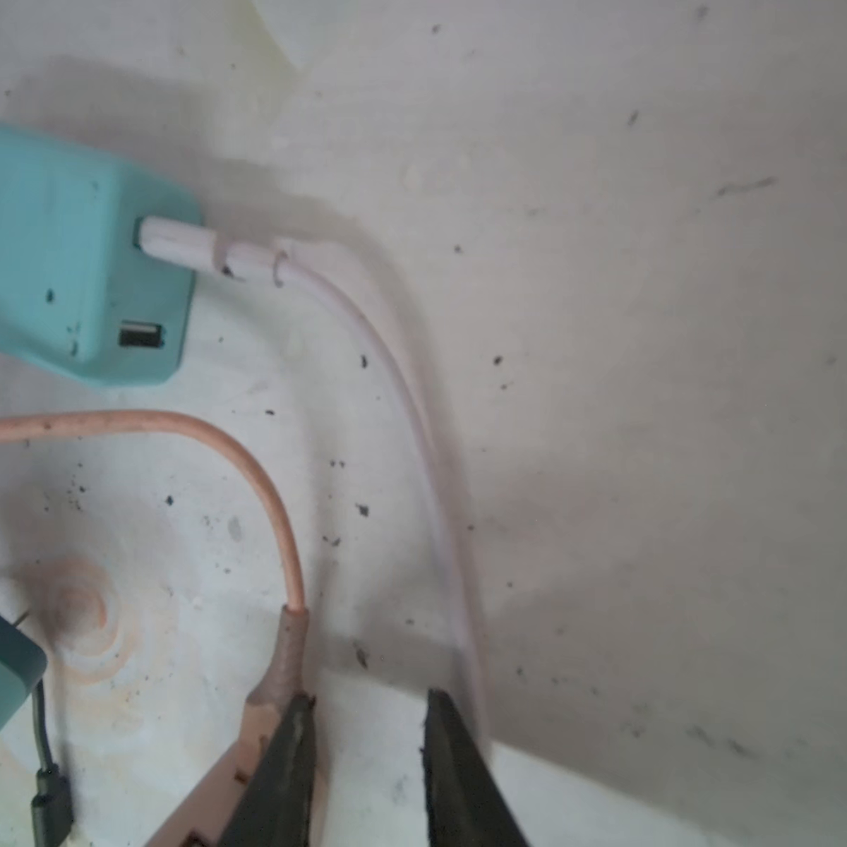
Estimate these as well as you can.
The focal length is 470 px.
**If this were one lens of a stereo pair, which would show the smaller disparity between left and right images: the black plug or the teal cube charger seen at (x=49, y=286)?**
the black plug

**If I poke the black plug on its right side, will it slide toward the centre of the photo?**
no

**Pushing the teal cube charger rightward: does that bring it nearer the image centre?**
yes

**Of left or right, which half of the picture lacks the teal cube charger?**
right

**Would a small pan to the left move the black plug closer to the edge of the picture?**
no

